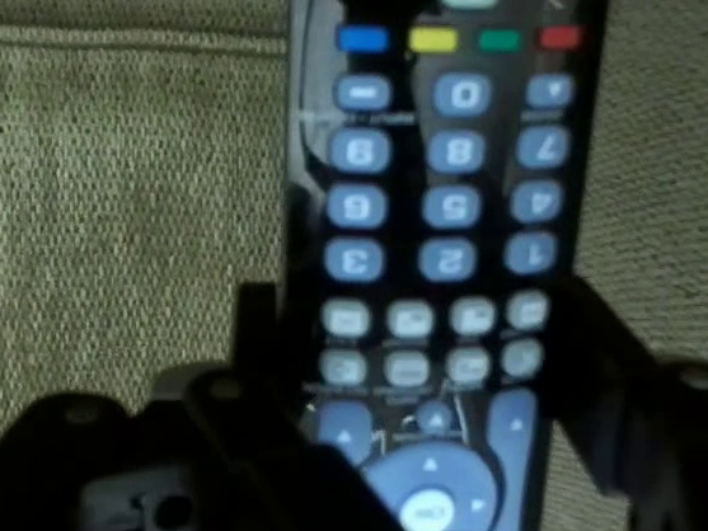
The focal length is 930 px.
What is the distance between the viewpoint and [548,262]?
149 mm

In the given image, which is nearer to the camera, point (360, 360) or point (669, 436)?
point (669, 436)

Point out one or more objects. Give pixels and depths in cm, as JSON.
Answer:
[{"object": "black remote", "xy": [451, 168], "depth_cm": 13.9}]

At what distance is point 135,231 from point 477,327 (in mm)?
190

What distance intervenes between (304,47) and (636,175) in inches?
7.22

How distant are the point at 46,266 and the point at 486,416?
0.197m

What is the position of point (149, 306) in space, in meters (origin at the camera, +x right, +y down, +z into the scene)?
(-0.071, 0.014, 0.319)

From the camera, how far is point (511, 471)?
0.528 feet

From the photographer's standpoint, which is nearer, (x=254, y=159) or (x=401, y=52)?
(x=401, y=52)

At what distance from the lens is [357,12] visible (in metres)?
0.128

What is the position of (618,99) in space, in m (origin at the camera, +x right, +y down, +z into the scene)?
(0.082, -0.052, 0.302)

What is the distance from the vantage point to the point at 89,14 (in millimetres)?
317

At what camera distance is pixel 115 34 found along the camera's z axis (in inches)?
12.29

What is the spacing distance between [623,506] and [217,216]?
0.160 m

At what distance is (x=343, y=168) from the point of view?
0.136 m

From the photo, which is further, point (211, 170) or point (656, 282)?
point (211, 170)

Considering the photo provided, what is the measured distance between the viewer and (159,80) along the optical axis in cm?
31.3

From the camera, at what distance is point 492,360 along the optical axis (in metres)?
0.152
